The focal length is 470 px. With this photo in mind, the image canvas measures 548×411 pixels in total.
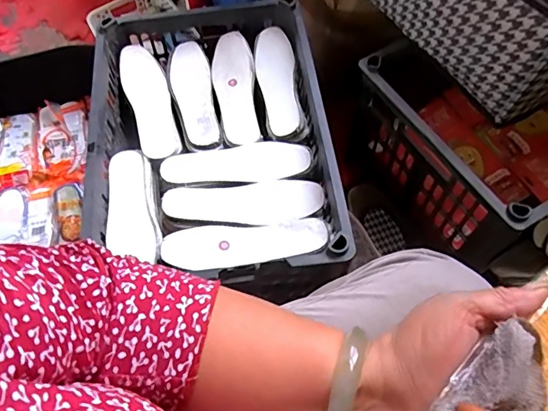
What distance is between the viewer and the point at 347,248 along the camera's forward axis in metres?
0.578

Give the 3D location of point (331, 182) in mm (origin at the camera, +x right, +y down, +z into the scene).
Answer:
(77, -31, 645)

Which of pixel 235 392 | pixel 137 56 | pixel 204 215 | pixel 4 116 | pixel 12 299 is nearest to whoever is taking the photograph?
pixel 12 299

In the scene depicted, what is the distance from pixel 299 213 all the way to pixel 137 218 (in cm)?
23.5

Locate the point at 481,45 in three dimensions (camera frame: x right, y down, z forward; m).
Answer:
(0.268, -0.208, 0.630)

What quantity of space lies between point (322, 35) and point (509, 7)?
363 mm

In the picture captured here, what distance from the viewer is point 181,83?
0.801 meters

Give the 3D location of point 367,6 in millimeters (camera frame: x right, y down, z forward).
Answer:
(153, -328, 789)

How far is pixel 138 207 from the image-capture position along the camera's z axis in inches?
27.11

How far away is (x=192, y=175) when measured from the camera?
0.712 metres

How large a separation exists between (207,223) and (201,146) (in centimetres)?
14.8

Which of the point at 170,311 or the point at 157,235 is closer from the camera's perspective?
the point at 170,311

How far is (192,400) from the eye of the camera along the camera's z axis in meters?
0.286

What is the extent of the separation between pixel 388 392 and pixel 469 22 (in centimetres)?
52.6

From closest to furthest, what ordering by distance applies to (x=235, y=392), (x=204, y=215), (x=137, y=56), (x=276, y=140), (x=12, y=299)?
(x=12, y=299) → (x=235, y=392) → (x=204, y=215) → (x=276, y=140) → (x=137, y=56)

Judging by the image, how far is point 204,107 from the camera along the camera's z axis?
77.1 centimetres

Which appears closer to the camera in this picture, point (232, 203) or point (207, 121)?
point (232, 203)

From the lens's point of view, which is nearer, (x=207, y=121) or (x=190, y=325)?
(x=190, y=325)

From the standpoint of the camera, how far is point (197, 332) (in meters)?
0.286

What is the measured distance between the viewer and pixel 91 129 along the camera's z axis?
67.0 cm

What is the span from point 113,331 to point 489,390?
8.31 inches

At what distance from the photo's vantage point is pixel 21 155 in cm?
94.4

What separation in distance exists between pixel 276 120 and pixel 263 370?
0.538 m
